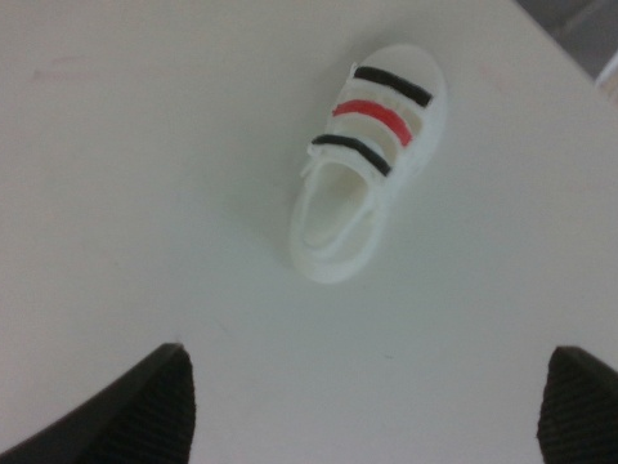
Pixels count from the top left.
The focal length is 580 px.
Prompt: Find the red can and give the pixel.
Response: I can't answer that: there isn't a red can in the photo.

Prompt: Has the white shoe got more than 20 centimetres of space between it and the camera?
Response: yes

